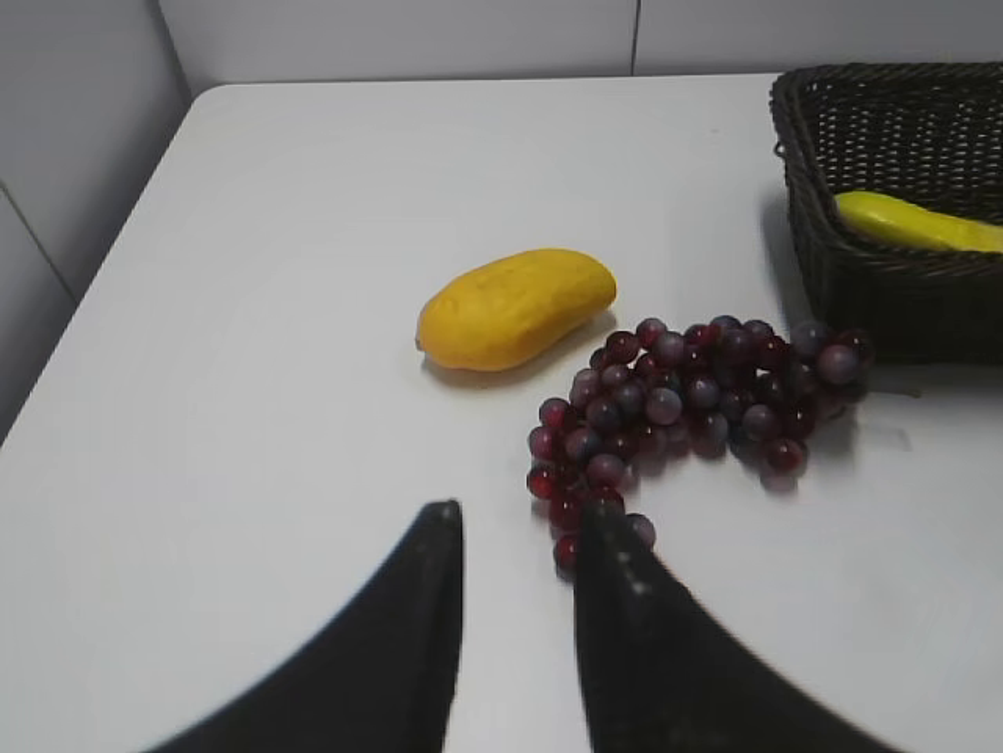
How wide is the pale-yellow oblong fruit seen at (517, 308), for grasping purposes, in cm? roughly 6.0 centimetres
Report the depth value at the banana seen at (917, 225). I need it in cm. roughly 46.3 centimetres
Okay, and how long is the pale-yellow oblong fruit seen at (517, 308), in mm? roughly 113 millimetres
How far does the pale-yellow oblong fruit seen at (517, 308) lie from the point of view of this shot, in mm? roughly 412 millimetres
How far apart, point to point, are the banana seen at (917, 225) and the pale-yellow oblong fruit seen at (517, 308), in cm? roughly 24.9 centimetres
